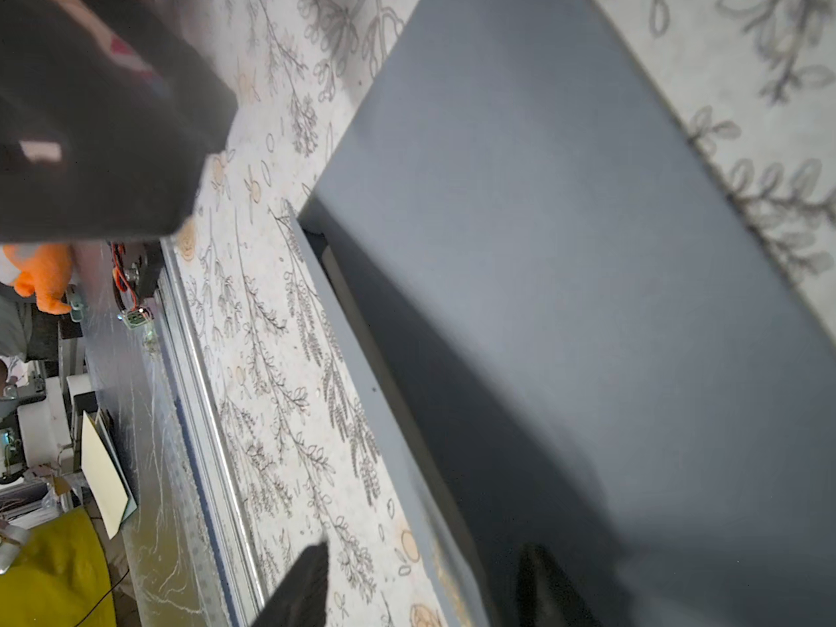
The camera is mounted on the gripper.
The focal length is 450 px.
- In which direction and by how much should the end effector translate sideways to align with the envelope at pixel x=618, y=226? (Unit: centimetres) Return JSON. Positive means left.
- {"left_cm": -3.5}
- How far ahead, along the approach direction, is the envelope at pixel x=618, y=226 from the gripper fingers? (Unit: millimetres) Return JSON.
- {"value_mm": 16}
